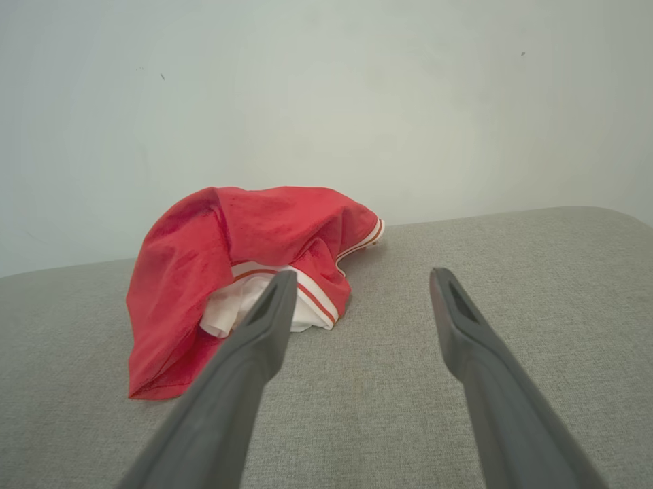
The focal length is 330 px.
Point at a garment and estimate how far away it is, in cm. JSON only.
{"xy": [211, 259], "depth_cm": 24.3}
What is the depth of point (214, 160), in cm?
58.8
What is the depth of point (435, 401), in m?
0.212
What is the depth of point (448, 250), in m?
0.381
